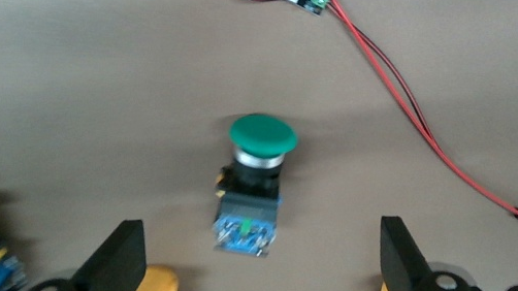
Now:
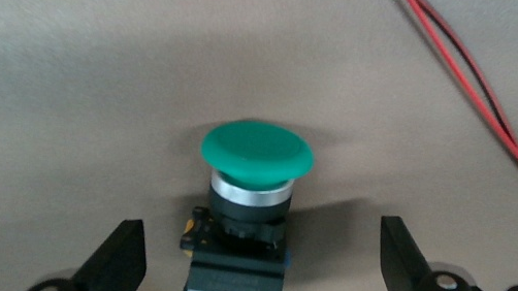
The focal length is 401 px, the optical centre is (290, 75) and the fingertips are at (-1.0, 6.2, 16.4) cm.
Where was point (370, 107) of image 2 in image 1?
[335, 108]
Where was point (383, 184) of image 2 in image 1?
[342, 154]
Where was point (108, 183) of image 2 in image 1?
[168, 149]
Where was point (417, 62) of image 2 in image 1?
[366, 80]
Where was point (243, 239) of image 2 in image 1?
[253, 187]
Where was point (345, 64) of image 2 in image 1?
[320, 81]
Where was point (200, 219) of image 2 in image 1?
[226, 174]
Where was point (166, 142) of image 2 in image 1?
[205, 126]
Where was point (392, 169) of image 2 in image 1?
[348, 145]
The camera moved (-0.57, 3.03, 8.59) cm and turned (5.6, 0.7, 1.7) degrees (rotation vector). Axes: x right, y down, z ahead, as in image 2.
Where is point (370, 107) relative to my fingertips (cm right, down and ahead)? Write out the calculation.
Match in image 1: (335, 108)
Lens distortion: small
Without the rotation = (335, 108) rotated by (-5.6, -0.7, -1.7) degrees = (332, 147)
Parallax in y = 147 - 107 = 40 px
Pixels from centre = 147 - 75 = 72 px
Depth = (focal length × move down - pixels from centre × move ahead) / parallax = (401 × 3.03 - 72 × 8.59) / 40 = (1215.03 - 618.48) / 40 = 596.55 / 40 = 14.9 cm
Right of the camera = (x - centre x) × depth / focal length = (370 - 290) × 14.9 / 401 = 3.0 cm
Down from the camera = (y - centre y) × depth / focal length = (107 - 75) × 14.9 / 401 = 1.2 cm
From the fingertips = (right, down, depth) - fingertips = (3.0, 1.2, 14.9) - (-1.0, 6.2, 16.4) = (4.0, -5.0, -1.5) cm
Would closing now pinch that exact spot? no
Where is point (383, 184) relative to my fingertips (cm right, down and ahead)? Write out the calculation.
Match in image 1: (342, 154)
Lens distortion: small
Without the rotation = (342, 154) rotated by (-5.6, -0.7, -1.7) degrees = (341, 194)
Parallax in x = 341 - 383 = -42 px
Pixels from centre = 341 - 290 = 51 px
Depth = (focal length × move right - pixels from centre × move ahead) / parallax = (401 × (-0.57) - 51 × 8.59) / (-42) = (-228.57 - 438.09) / (-42) = -666.66 / (-42) = 15.9 cm
Right of the camera = (x - centre x) × depth / focal length = (383 - 290) × 15.9 / 401 = 3.7 cm
Down from the camera = (y - centre y) × depth / focal length = (184 - 75) × 15.9 / 401 = 4.3 cm
From the fingertips = (right, down, depth) - fingertips = (3.7, 4.3, 15.9) - (-1.0, 6.2, 16.4) = (4.7, -1.9, -0.5) cm
Would closing now pinch that exact spot? no
